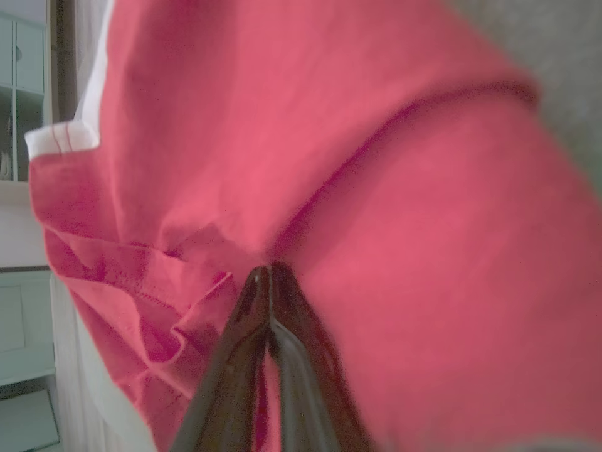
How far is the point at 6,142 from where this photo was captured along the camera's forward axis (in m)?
1.559

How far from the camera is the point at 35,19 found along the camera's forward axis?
1.663 m

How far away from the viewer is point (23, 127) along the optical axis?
1622mm

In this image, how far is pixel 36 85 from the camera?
5.420 feet

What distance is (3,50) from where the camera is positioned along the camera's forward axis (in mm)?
1544

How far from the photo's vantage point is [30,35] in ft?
5.380

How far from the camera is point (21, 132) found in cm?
161.3

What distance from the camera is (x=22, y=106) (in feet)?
5.307

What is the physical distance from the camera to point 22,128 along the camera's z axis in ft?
5.309
